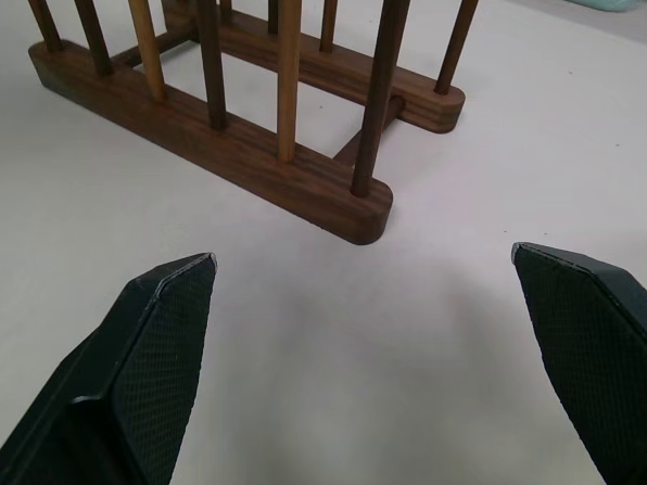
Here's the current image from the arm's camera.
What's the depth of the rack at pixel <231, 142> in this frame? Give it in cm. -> 19.2 cm.
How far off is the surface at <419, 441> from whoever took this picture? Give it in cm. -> 12.9 cm.
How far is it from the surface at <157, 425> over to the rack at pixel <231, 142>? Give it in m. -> 0.145 m.
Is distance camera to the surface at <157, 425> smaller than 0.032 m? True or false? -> False.
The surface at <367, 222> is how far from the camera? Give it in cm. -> 17.1 cm.
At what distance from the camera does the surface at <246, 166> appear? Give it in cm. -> 18.9 cm.
